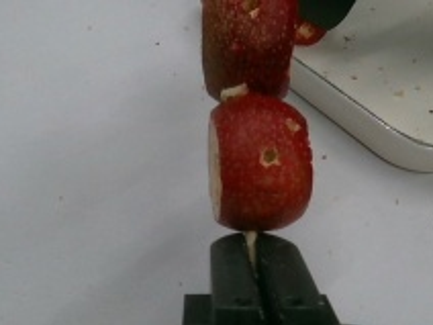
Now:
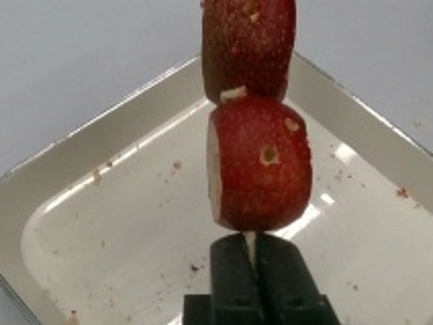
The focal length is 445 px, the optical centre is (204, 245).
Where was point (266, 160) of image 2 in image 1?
moved
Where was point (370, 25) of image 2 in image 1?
out of view
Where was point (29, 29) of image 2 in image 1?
out of view
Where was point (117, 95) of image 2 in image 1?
out of view
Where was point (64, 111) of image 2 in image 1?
out of view
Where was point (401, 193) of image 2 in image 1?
out of view
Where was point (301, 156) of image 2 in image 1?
on the gripper
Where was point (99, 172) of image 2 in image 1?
out of view
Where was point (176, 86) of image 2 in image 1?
out of view
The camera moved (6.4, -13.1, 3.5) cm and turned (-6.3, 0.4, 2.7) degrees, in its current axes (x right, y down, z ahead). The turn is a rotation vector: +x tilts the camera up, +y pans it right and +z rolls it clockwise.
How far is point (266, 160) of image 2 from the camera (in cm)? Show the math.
Same point in image 1: it moved, so can't triangulate
Estimated depth ≈ 8.0 cm
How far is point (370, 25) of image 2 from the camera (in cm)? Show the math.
Same point in image 1: out of view, so can't triangulate
Estimated depth ≈ 23.4 cm
